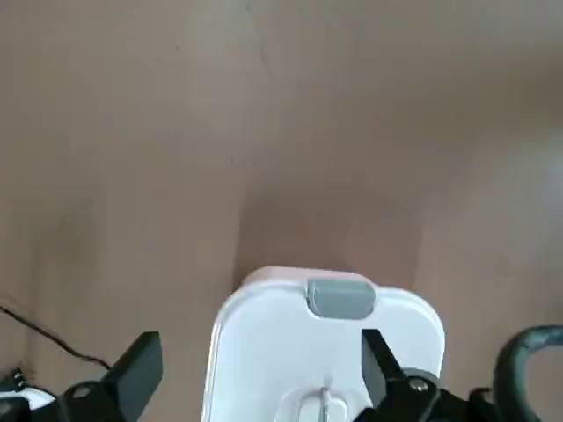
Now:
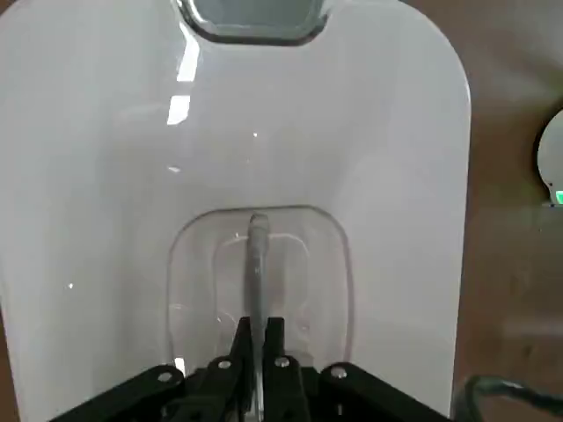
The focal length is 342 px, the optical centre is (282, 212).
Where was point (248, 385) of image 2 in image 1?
on the gripper
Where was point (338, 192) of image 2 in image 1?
out of view
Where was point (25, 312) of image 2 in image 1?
out of view
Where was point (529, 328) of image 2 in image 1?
out of view
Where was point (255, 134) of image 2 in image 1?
out of view
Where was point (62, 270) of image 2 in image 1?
out of view
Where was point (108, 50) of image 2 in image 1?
out of view
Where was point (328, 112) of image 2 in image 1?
out of view
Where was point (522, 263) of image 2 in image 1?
out of view
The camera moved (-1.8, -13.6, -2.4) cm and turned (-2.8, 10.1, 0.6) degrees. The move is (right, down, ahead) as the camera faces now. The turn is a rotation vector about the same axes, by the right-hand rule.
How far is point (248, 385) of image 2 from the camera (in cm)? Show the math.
Same point in image 1: it moves with the camera, so can't triangulate
Estimated depth ≈ 11.8 cm
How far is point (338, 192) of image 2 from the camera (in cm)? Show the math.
Same point in image 1: out of view, so can't triangulate
Estimated depth ≈ 16.8 cm
